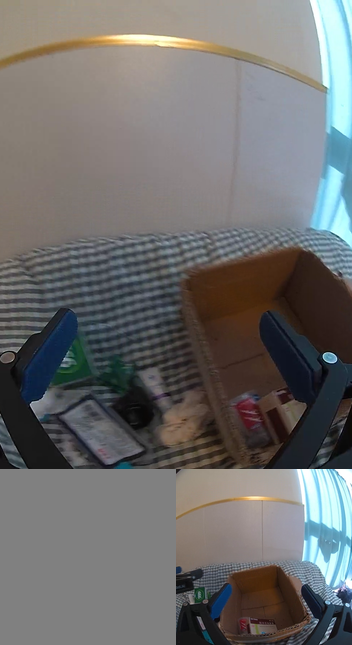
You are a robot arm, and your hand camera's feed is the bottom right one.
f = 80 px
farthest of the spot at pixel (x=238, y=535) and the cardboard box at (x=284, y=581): the spot at pixel (x=238, y=535)
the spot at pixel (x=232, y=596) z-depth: 0.296 m
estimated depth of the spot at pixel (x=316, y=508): 0.584 m
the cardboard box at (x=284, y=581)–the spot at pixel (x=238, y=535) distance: 0.389 m
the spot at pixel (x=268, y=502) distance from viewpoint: 0.468 m
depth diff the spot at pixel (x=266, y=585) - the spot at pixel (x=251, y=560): -0.159 m
